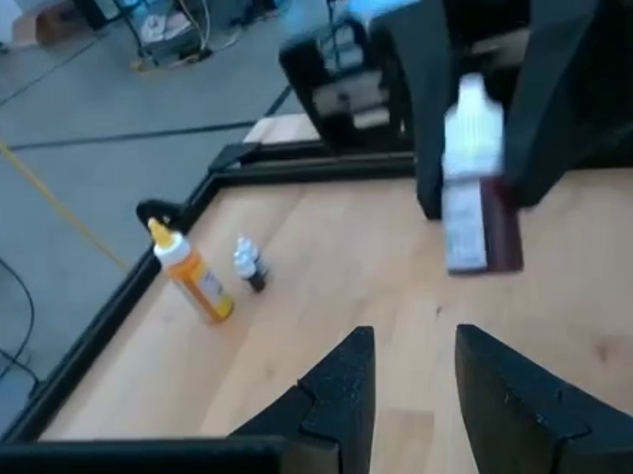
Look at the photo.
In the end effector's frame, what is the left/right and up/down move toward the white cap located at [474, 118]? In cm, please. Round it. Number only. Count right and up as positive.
[+1, +5]
